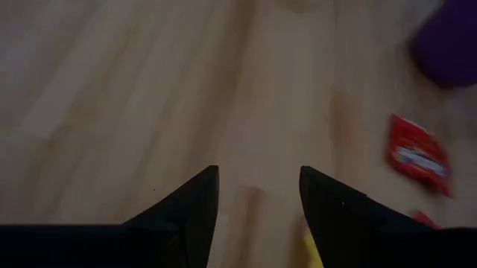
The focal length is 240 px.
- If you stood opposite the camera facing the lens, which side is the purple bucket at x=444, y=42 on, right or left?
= left
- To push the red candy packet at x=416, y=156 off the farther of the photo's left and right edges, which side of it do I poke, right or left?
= right
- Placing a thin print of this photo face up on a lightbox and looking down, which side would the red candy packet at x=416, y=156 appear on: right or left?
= right
